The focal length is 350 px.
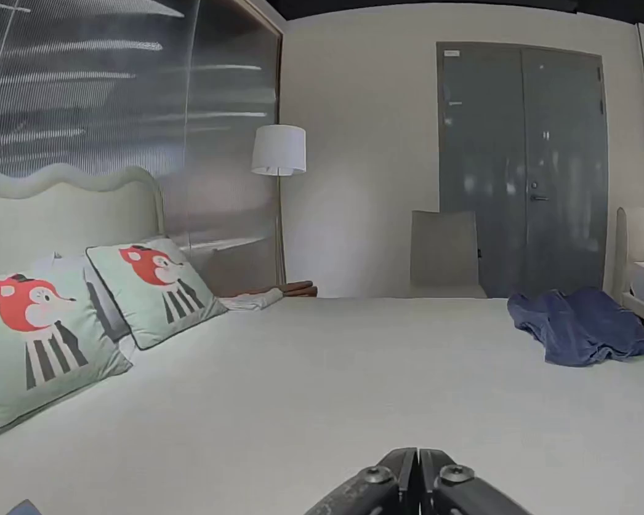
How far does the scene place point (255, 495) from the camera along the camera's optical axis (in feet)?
1.195

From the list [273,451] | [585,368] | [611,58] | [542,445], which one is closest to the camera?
[542,445]

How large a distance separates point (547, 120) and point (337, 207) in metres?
1.882

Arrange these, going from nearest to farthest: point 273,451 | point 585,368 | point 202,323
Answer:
point 273,451 → point 585,368 → point 202,323

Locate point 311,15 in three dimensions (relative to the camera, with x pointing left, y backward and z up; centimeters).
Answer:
(25.5, -287.0, 226.8)

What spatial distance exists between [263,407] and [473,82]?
9.358ft

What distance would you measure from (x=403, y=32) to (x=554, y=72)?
131.1 cm

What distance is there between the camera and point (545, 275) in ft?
8.020

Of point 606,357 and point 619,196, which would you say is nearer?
point 606,357

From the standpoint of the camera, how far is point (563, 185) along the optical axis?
7.590 feet

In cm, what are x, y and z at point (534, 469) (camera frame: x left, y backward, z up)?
(-24.9, -31.6, -26.1)

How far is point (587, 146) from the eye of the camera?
2.201 metres

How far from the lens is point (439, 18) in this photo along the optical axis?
8.181 feet

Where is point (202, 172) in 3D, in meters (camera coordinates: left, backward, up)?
(0.764, -2.143, 0.537)

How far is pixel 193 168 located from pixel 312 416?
74.31 inches

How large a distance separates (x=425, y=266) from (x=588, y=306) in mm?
1058

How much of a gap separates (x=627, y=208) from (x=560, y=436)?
2.720 m

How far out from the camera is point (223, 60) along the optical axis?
2256mm

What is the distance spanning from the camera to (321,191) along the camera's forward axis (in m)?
2.943

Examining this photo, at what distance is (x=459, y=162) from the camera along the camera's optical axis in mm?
2585

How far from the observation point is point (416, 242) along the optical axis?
187.4 centimetres

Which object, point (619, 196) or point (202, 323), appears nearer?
point (202, 323)

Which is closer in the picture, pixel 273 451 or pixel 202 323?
pixel 273 451
